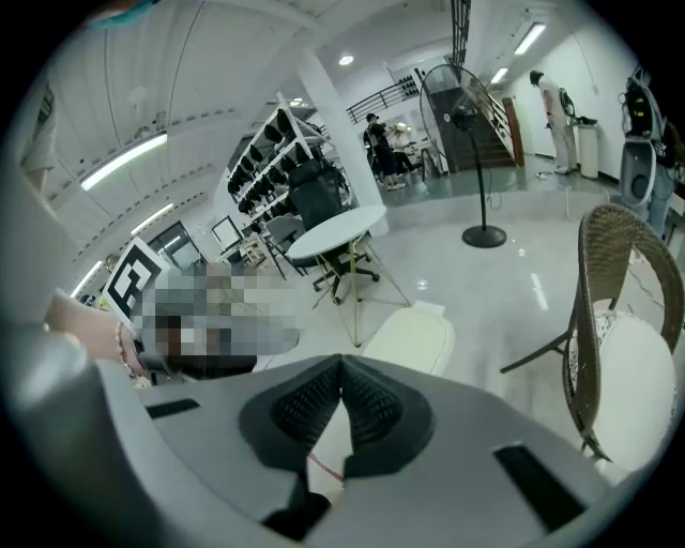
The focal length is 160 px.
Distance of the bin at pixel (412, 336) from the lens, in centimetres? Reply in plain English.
It's roughly 42.8 cm from the lens.

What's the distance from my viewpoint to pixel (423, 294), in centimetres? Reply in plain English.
Roughly 104.9 cm from the viewpoint.

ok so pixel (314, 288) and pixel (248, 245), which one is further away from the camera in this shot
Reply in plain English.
The more distant is pixel (248, 245).

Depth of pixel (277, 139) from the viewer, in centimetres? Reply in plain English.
Approximately 138.2 cm.

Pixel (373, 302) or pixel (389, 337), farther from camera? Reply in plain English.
That's pixel (373, 302).

